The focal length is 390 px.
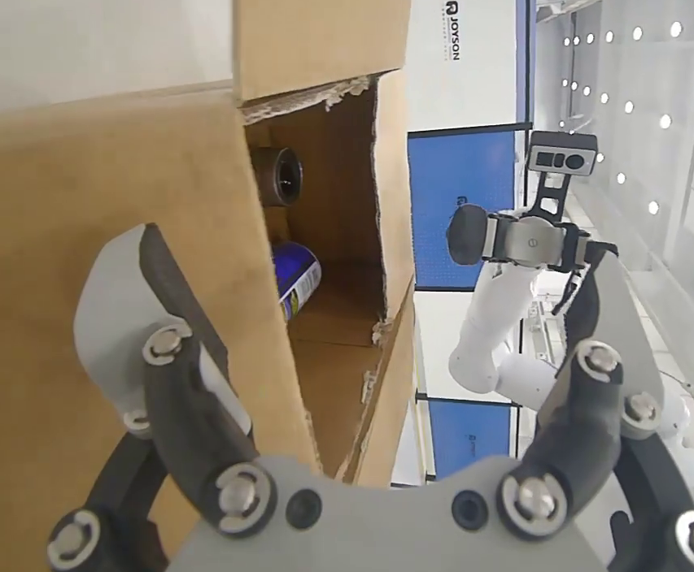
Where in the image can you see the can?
[297,284]

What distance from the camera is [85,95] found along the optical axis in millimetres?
234

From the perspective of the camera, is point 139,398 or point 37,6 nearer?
point 139,398

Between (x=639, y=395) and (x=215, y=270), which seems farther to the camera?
(x=215, y=270)

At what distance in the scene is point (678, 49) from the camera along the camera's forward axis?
14.270ft

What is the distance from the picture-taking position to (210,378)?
0.274 ft

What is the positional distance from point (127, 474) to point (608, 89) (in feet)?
25.045

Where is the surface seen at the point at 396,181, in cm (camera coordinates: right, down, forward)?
(4.7, -9.9, 36.1)

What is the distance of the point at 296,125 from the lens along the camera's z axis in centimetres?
39.2

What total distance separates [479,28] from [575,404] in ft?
9.845

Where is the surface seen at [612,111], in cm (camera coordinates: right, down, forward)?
(439.0, -286.0, 564.1)

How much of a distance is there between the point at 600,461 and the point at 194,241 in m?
0.122

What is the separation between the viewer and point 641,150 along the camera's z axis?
17.810 ft

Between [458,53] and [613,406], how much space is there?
301.5 cm

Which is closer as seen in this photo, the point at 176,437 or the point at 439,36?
the point at 176,437

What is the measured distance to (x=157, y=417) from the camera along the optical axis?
7.7 cm

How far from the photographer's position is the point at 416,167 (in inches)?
123.99

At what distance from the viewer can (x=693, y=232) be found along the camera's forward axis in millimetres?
4755
